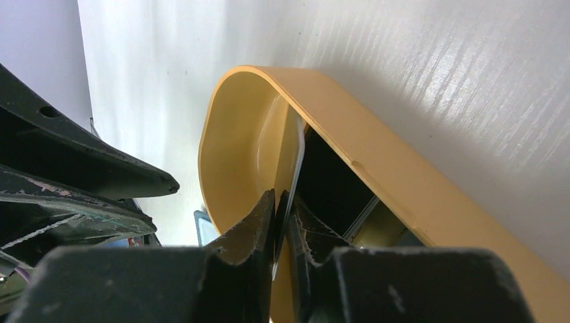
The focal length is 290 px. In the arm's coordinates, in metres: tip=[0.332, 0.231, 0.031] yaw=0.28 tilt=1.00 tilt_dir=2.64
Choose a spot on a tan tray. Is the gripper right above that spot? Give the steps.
Tan tray: at (256, 91)
Spot straight below the gripper: (313, 184)
Offset right in the picture ~ -0.023 m
Offset up in the picture ~ 0.051 m
Picture right, in the arm's axes = (cos(yaw), sin(yaw)) = (cos(0.28), sin(0.28)) = (0.961, 0.276)
Picture up, in the arm's axes = (-sin(yaw), cos(yaw)) = (-0.276, 0.961)
Move = offset right * picture right + offset up * picture up = -0.023 * (0.961, 0.276) + 0.051 * (-0.276, 0.961) = (-0.036, 0.043) m
Target = tip + move = (0.332, 0.231) + (-0.036, 0.043) = (0.296, 0.274) m
Length of the move = sqrt((-0.036)**2 + 0.043**2) = 0.056 m
Lined up (within 0.02 m)? 0.056 >= 0.02, so no
